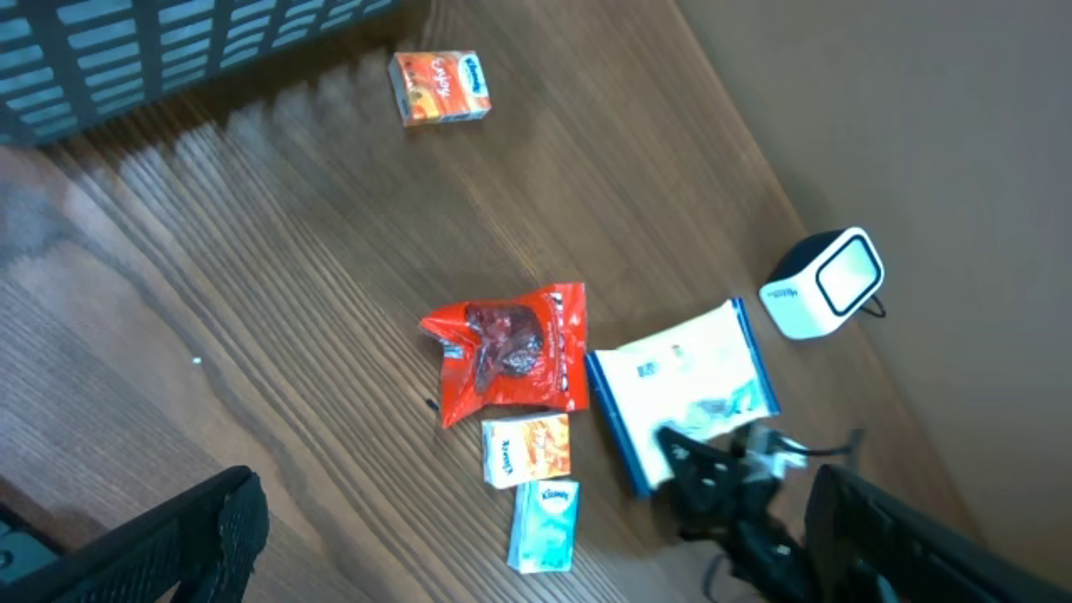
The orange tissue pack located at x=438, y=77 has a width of 7.5 cm.
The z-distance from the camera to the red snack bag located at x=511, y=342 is 42.5 cm.
